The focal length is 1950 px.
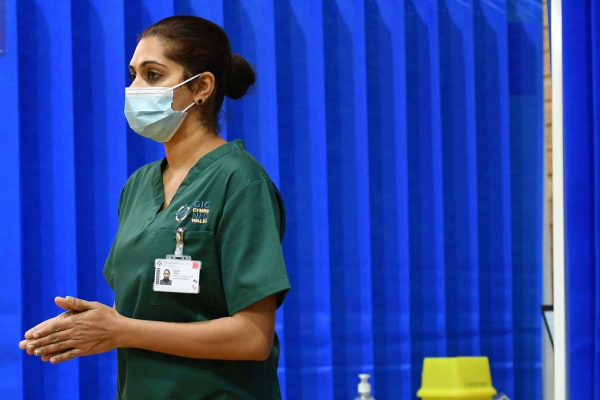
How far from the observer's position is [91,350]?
2.83 metres

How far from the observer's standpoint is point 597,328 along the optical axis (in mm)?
3849

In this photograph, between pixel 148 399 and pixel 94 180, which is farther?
pixel 94 180

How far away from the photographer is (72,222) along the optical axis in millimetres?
5408

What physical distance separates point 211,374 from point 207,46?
623mm

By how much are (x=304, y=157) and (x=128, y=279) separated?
286 cm

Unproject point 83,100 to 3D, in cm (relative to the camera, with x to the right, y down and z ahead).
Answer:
(-61, -28, 554)

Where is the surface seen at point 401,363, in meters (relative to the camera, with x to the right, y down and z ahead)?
(0.32, 0.51, 6.09)

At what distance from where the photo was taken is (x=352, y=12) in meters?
6.04

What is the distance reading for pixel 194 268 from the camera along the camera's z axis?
296cm

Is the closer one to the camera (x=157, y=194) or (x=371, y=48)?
(x=157, y=194)

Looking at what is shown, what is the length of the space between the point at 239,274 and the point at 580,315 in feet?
3.69

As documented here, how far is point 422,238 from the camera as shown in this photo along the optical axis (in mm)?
6213

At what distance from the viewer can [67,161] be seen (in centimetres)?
543

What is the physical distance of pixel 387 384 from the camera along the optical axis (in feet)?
20.0

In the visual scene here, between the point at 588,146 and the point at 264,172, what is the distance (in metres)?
1.00

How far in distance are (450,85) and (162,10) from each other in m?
1.14

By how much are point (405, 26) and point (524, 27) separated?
50cm

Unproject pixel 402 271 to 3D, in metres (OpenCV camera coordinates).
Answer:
(0.32, 0.22, 6.10)

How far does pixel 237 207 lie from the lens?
3.02m

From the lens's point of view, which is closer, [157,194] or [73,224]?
[157,194]
